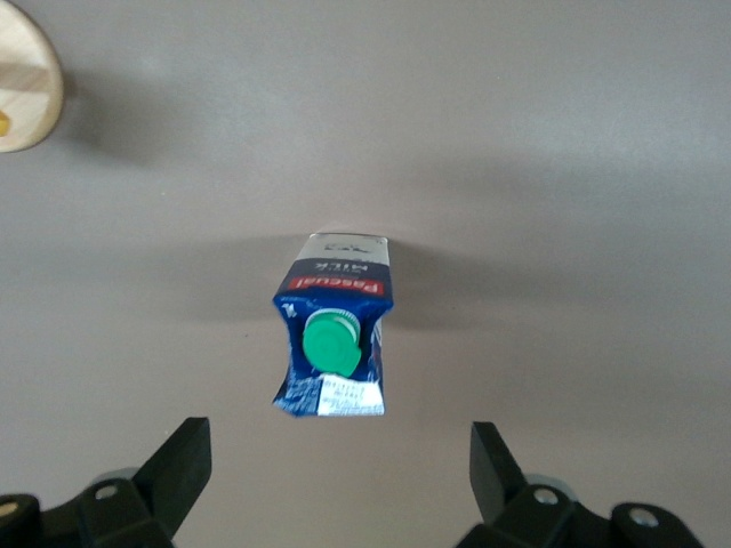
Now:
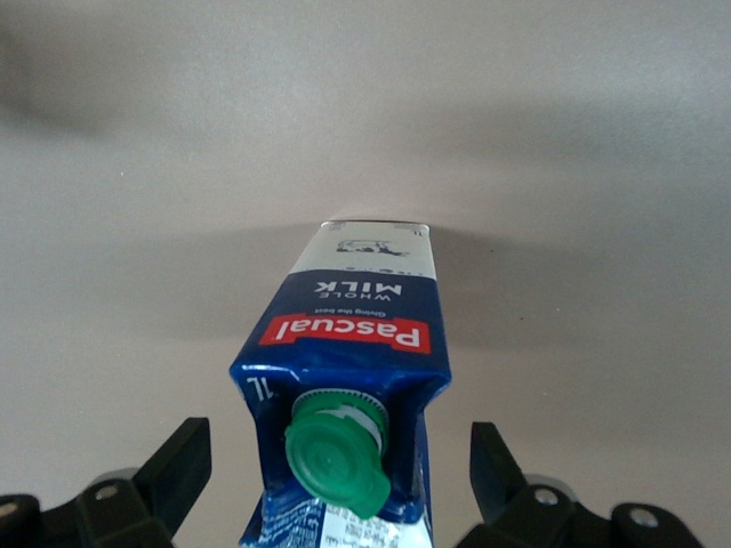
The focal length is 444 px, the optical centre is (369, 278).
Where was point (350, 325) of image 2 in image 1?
[338, 281]
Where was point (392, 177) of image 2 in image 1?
[362, 203]
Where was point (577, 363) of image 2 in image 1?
[495, 343]
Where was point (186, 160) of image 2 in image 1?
[213, 186]
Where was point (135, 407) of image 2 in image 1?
[152, 379]
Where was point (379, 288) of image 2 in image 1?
[354, 267]
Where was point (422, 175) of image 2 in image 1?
[383, 202]
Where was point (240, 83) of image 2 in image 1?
[257, 134]
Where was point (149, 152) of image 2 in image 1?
[185, 179]
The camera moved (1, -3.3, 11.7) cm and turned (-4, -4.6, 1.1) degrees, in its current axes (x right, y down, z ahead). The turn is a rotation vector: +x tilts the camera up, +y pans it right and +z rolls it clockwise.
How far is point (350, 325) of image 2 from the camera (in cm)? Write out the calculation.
In image 1: (338, 281)
Lens distortion: small
Corrected for the turn = (338, 281) rotated by (4, 4.6, -1.1) degrees = (373, 250)
Shift in y = 250 - 325 = -75 px
Pixels from centre = 250 - 278 = -28 px
Depth = (focal length * move down - pixels from centre * move ahead) / shift = (444 * (-3.3) - (-28) * 11.7) / (-75) = (-1465.2 - (-327.6)) / (-75) = -1137.6 / (-75) = 15.2 cm
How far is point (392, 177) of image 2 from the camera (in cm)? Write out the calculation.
In image 1: (362, 203)
Lens distortion: small
Corrected for the turn = (362, 203) rotated by (4, 4.6, -1.1) degrees = (396, 170)
Shift in y = 170 - 177 = -7 px, too small to triangulate
Estimated depth ~ 29.9 cm
